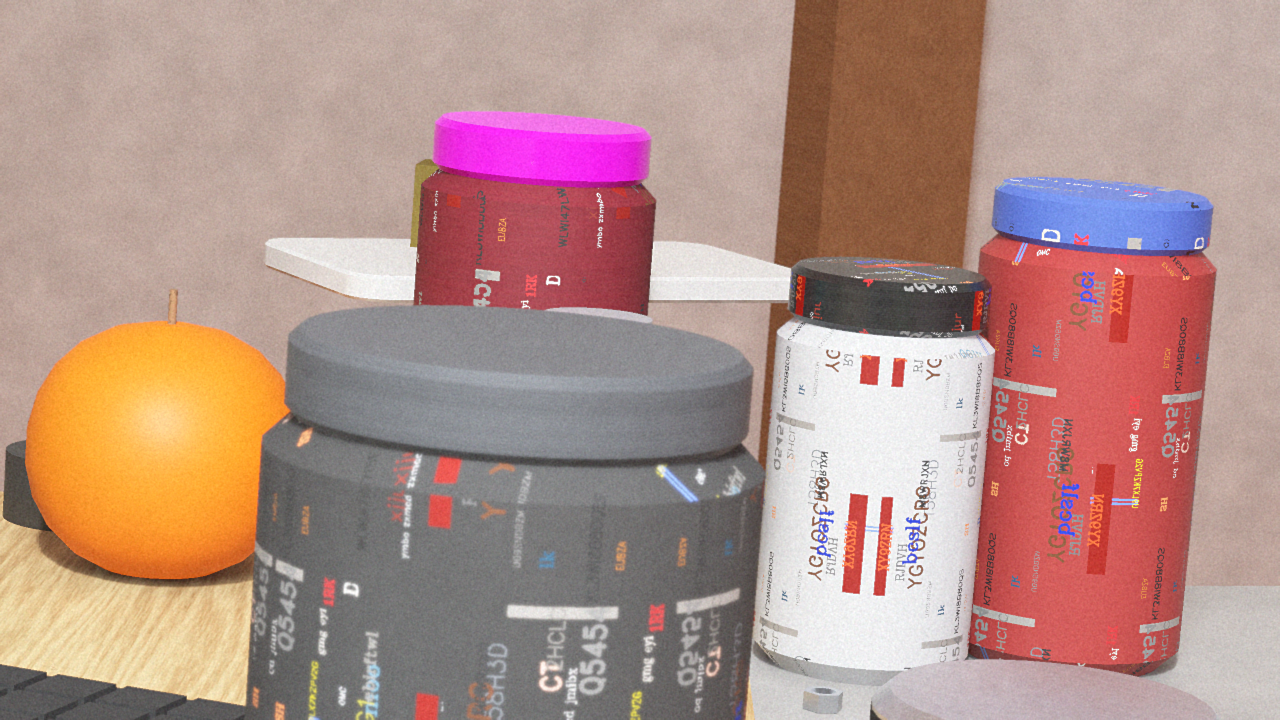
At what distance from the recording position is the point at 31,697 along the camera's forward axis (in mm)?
847

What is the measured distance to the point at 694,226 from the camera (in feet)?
11.657

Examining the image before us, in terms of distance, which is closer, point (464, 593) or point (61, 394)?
point (464, 593)

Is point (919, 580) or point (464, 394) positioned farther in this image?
point (919, 580)

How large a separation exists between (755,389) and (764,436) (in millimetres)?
628

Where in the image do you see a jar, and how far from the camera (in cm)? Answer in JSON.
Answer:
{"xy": [1091, 421], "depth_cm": 100.4}

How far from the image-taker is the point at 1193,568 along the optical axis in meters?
3.501

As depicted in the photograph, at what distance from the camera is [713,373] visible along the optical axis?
59.5 cm

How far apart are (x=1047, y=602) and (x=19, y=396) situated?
281.0 cm

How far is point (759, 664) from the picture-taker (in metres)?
1.010

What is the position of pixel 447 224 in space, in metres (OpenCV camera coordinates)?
(-0.054, -0.038, 1.007)

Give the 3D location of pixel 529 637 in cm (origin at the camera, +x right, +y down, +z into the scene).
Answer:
(-1.8, 4.5, 57.8)

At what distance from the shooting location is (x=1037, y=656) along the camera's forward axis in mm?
1016

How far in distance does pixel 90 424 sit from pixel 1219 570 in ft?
8.475

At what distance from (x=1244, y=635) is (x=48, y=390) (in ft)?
1.209

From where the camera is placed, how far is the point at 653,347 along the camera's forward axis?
0.617 meters

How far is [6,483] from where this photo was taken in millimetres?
1124
